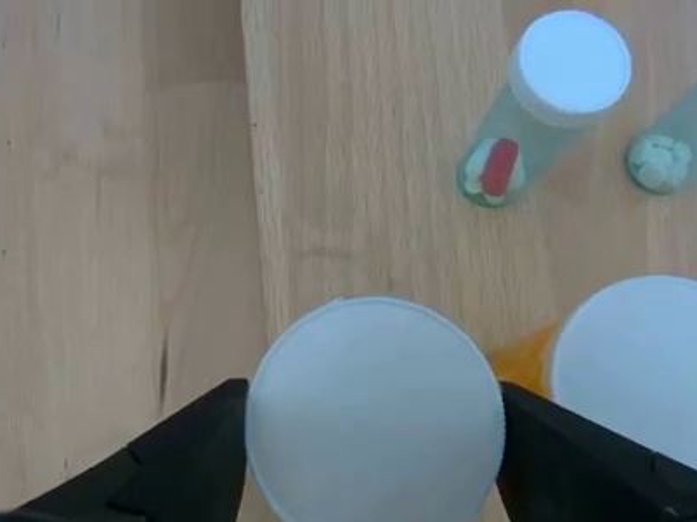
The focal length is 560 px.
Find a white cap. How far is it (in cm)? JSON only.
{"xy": [375, 408], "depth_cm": 9.7}
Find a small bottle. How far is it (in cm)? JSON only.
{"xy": [573, 59], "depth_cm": 12.7}
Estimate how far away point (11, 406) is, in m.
0.213
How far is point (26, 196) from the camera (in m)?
0.229
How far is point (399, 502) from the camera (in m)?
0.093
